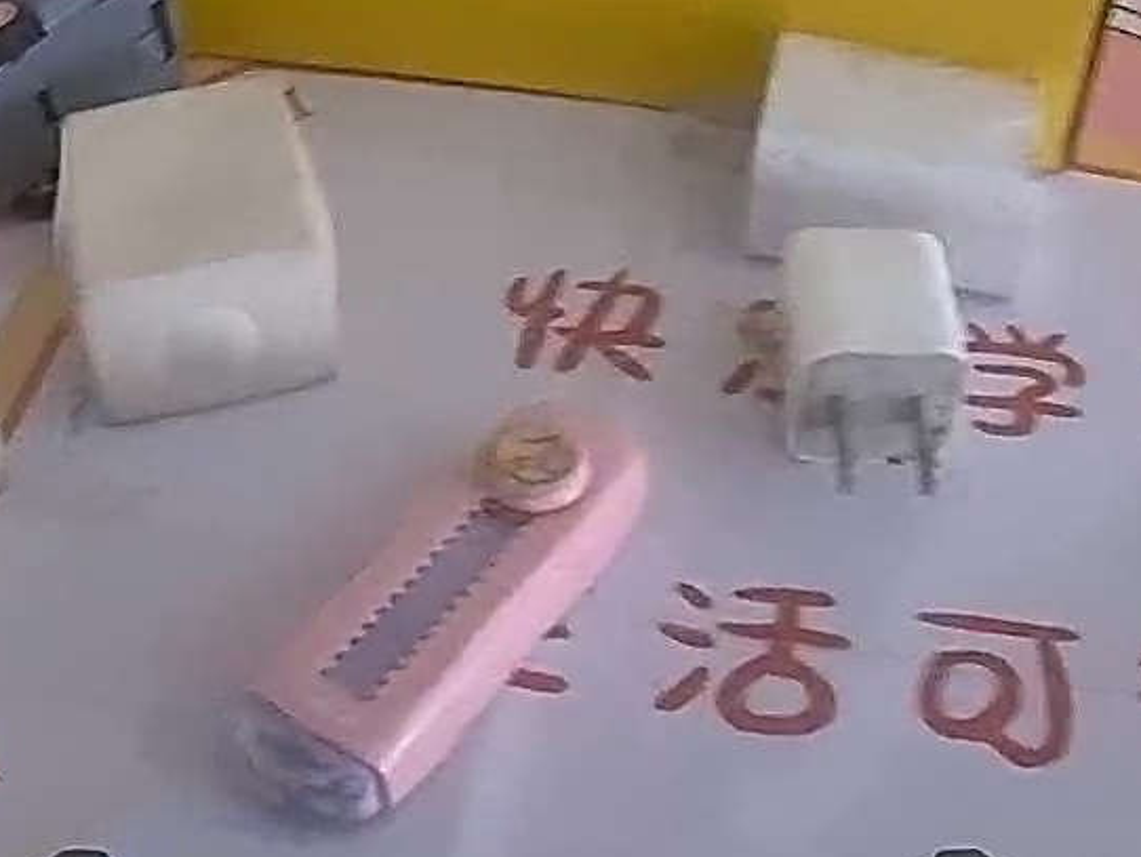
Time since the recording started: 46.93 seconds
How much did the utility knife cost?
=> I can't tell its price from the photo.
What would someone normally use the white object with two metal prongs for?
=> It plugs into a wall outlet to power or charge a device.
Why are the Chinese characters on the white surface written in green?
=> They're reddish-brown, not green.
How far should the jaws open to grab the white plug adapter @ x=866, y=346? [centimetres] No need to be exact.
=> 3 centimetres
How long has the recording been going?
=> It has been going for 46.93 seconds.
